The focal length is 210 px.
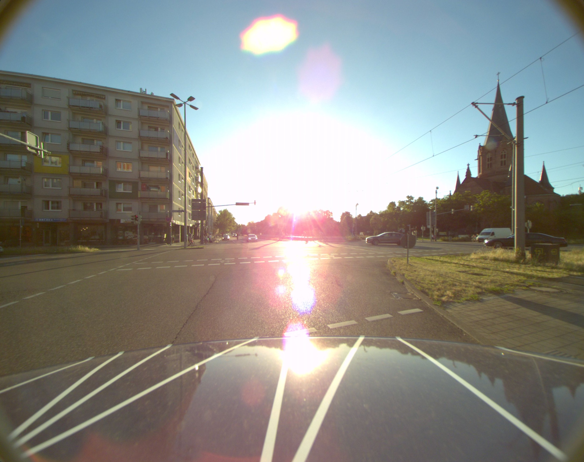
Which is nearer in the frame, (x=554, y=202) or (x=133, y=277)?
(x=133, y=277)

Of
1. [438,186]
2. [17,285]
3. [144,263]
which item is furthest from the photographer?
[438,186]

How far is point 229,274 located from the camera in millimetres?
7852

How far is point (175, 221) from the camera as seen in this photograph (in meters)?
30.9

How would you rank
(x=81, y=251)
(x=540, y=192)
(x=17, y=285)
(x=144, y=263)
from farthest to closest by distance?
(x=540, y=192) > (x=81, y=251) > (x=144, y=263) > (x=17, y=285)

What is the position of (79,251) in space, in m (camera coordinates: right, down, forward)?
(-17.66, 1.48, 16.92)

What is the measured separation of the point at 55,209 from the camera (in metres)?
26.1

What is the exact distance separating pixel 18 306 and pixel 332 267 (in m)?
9.23

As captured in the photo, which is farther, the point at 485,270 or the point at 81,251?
the point at 81,251

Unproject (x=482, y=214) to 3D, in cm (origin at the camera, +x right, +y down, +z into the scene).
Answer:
(4977, -485, 5384)

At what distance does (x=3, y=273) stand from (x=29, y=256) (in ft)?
31.7

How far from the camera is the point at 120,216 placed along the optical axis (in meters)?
27.8

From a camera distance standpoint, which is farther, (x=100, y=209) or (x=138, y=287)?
(x=100, y=209)

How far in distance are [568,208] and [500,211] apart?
31.4 m

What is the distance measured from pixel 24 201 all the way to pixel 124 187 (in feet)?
34.6

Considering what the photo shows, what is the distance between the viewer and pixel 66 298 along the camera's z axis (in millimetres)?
5478

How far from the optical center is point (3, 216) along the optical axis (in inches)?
936

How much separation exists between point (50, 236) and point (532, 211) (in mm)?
105792

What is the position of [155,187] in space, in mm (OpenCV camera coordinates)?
(-21958, -7307, 32790)

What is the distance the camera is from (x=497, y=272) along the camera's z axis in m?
7.55

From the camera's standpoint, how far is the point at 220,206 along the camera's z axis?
104ft

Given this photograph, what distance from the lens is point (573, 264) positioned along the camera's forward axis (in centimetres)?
817

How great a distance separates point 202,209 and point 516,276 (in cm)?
3240
